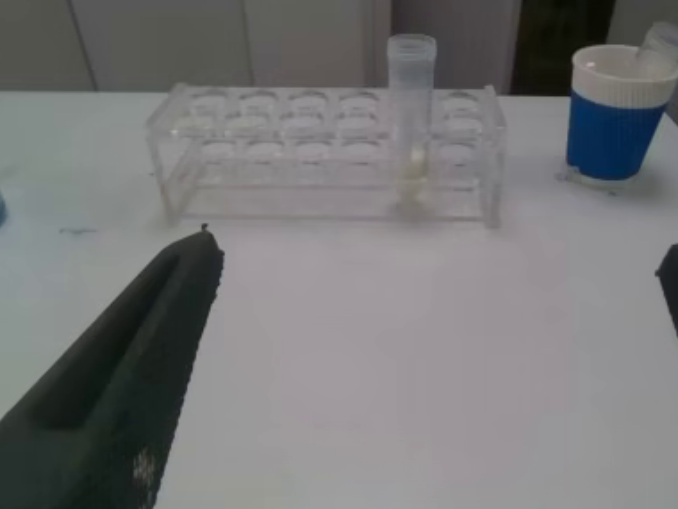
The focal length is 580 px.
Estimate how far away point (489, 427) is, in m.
0.28
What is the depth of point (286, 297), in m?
0.35
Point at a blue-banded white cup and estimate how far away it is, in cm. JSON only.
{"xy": [623, 86], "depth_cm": 40.0}
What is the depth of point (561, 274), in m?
0.37
